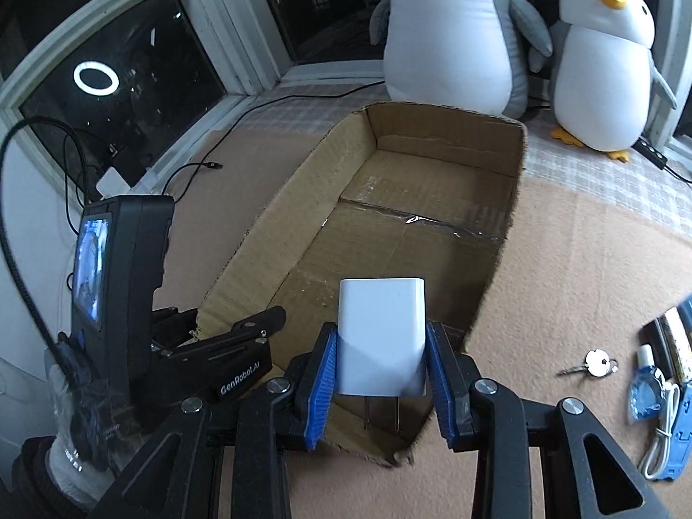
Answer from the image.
So how far away from us is the key at <598, 363> in this picture? Report lengths in cm. Round it. Number only.
16
Would you mind estimating how wide the white wall charger at <381, 313> is? Report lengths in cm. Round it. Number only.
3
I want to know how far the white wall charger at <381, 313> is from the key at <598, 363>. Report lengths in cm. Round it. Number only.
18
